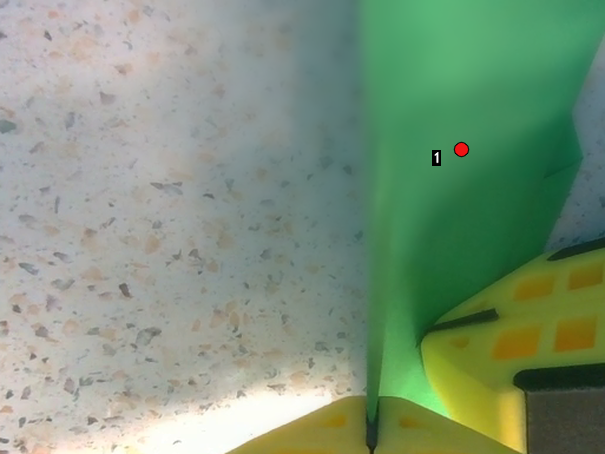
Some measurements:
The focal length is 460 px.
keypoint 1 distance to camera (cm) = 11.0
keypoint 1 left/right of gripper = right
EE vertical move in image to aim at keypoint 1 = up
